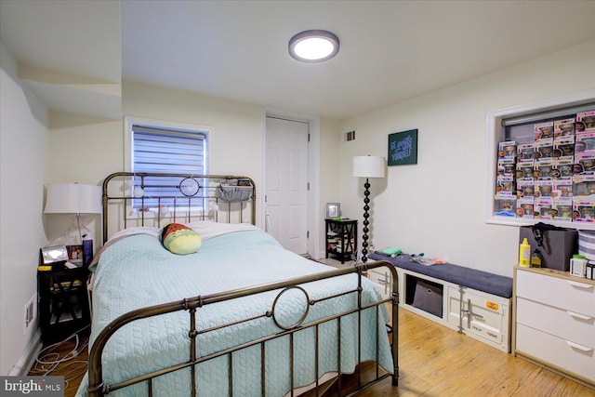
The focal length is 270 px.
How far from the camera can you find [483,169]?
2.67 meters

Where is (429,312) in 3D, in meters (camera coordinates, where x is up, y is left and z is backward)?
(-1.11, -1.27, -2.63)

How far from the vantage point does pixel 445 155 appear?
9.80 feet

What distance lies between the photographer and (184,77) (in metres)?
2.76

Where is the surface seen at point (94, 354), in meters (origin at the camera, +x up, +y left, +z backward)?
(-0.49, 0.63, -0.85)

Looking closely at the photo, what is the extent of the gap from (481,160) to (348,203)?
197cm

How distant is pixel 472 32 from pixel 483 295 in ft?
6.63

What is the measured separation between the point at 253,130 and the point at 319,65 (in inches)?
55.7

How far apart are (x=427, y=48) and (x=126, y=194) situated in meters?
3.16

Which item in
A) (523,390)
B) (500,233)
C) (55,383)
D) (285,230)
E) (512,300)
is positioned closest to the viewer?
(55,383)

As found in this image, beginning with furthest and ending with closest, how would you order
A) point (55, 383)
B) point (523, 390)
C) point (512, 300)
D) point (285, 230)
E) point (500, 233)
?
point (285, 230)
point (500, 233)
point (512, 300)
point (523, 390)
point (55, 383)

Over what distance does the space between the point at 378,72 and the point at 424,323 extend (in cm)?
242

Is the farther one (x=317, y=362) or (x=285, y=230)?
(x=285, y=230)

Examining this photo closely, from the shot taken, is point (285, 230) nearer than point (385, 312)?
No

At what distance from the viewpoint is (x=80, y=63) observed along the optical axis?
1.77m

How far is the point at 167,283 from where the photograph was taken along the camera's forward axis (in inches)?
63.7

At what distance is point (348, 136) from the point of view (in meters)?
4.30

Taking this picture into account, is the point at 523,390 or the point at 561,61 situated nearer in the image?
the point at 523,390

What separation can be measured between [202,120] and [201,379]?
2854 mm

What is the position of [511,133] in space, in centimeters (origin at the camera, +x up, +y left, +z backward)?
(62, -204, -259)

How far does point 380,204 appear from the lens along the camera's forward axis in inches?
148

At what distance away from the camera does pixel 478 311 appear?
2.26 meters

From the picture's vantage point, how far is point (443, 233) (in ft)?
9.86
